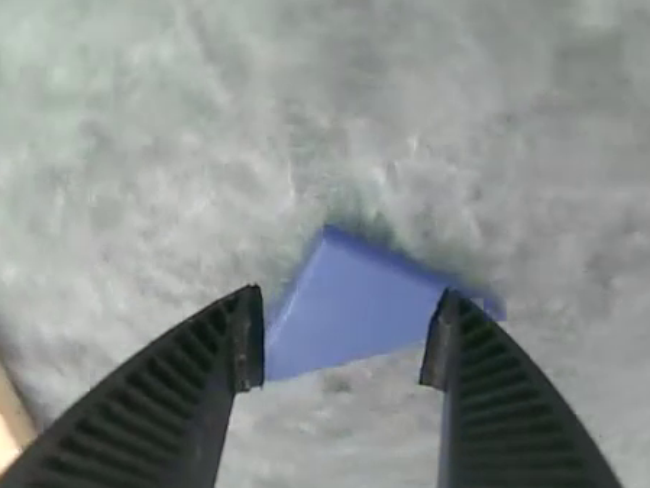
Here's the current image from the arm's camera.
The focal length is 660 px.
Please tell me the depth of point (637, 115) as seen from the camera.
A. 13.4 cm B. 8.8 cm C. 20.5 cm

A

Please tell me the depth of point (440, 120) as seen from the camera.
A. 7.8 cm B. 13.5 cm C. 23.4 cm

B

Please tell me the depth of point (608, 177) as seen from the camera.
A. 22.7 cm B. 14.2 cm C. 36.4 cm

B

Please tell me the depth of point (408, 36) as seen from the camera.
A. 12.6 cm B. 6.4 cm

A

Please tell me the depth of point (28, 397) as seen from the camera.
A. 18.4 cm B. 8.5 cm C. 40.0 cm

A

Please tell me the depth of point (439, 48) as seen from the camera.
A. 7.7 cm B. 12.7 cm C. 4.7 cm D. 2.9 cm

B

